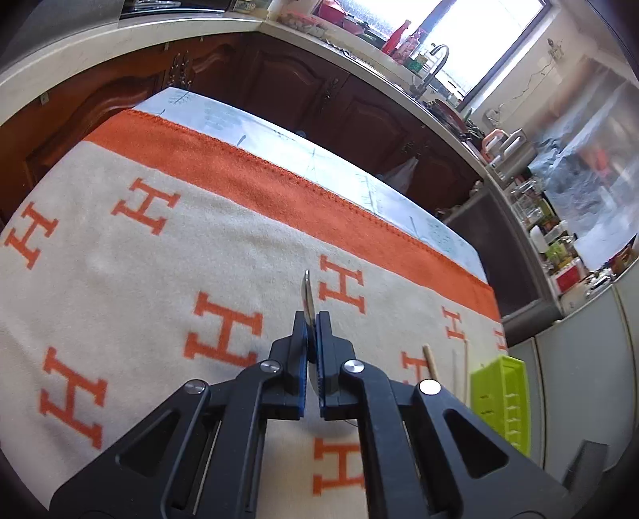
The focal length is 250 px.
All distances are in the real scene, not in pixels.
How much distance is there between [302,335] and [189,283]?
0.074m

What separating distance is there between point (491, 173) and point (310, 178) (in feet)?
3.627

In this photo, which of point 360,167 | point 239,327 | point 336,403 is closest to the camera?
point 336,403

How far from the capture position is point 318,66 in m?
0.610

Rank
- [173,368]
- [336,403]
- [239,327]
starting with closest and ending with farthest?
[336,403], [173,368], [239,327]

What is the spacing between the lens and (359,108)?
2.345 feet

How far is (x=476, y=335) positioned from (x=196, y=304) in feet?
1.054

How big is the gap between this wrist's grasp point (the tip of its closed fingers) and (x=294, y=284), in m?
0.039

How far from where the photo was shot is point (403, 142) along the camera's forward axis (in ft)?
2.580

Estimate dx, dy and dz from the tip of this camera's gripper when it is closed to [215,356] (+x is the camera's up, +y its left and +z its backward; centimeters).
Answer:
(-2.1, 5.1, 1.7)

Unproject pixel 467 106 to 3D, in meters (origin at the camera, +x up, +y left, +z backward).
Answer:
(0.899, -0.966, -1.114)

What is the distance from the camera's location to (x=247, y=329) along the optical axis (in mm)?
131

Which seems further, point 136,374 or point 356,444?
point 356,444

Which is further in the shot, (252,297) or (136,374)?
(252,297)

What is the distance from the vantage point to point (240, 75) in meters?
0.635

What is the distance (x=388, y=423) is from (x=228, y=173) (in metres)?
0.201

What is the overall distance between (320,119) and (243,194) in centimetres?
70.2

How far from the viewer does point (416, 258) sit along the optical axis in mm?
264

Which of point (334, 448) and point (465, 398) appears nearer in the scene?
point (334, 448)

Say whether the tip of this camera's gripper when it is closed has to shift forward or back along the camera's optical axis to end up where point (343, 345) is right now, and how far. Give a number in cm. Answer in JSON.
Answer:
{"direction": "back", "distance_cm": 3.7}

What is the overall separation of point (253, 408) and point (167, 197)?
0.151 m

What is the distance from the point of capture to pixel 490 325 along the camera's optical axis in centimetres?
29.5

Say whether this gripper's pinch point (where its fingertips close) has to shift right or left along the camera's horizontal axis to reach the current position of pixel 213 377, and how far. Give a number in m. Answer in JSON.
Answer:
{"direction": "left", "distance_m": 0.051}

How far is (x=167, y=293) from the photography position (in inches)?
4.63

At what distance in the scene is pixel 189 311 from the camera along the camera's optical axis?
0.119 meters

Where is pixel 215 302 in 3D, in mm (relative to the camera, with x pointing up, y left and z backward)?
(-30, 56, -131)

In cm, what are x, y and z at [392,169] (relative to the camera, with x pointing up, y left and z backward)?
(31.3, -30.5, -87.6)
